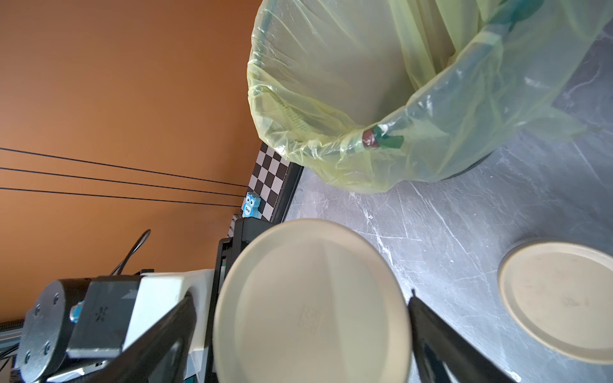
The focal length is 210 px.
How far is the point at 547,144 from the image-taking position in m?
0.262

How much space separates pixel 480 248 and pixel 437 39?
0.860 ft

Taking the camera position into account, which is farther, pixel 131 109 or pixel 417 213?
pixel 131 109

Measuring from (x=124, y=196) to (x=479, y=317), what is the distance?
73.6 cm

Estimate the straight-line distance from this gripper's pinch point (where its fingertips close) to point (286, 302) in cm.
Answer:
1.1

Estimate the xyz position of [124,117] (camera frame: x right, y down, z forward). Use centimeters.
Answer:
(-39.6, -14.7, 48.6)

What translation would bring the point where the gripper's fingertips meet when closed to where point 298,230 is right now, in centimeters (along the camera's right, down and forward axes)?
(-0.1, -3.2, 0.3)

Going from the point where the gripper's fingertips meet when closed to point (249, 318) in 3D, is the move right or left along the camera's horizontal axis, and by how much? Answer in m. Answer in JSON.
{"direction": "left", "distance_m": 0.021}

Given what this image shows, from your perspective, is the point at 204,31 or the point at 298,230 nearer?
the point at 298,230

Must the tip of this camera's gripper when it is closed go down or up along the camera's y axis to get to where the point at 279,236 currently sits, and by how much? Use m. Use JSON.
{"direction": "up", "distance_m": 0.030}

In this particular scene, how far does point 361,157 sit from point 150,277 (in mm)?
137

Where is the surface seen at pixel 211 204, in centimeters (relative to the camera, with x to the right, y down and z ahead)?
(-28.5, 5.1, 69.4)

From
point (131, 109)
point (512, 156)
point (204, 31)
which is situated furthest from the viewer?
point (204, 31)

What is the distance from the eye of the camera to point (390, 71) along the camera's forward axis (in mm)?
307

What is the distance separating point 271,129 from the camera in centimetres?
20.3

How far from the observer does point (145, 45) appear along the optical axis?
466mm

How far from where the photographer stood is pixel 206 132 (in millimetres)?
608

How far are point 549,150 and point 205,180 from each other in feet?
2.331

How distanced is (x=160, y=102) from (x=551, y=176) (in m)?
0.711

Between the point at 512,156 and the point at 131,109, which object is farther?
the point at 131,109

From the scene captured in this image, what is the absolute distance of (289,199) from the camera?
561 millimetres

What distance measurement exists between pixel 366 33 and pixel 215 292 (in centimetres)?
31.1

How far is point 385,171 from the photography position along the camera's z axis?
156 mm

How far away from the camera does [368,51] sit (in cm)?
28.6

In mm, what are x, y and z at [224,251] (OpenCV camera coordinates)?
(-65, 51, 185)

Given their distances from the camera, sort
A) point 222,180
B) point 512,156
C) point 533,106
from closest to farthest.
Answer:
point 533,106 → point 512,156 → point 222,180

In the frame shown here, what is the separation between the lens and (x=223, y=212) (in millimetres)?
733
